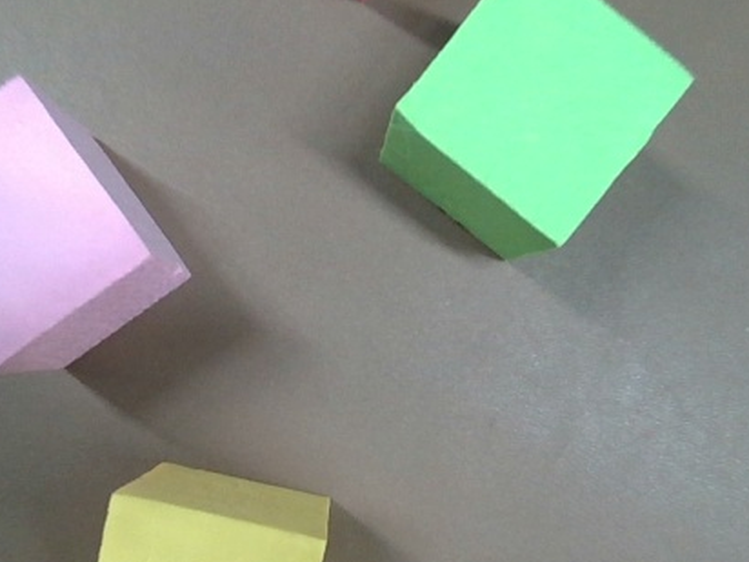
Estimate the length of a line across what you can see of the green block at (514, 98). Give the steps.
True span ≈ 5.9 cm
Endpoints: (448, 45), (613, 178)
Apparent span = √((613 - 448)² + (178 - 45)²) = 212 px
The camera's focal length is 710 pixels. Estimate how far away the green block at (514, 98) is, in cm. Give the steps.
Depth = focal length · true span / apparent span = 710 · 5.9 / 212 = 19.8 cm
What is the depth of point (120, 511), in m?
0.201
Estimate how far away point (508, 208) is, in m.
0.200
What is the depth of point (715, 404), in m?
0.259
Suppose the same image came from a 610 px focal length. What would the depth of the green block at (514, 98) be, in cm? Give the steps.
Depth = focal length · true span / apparent span = 610 · 5.9 / 212 = 17.0 cm
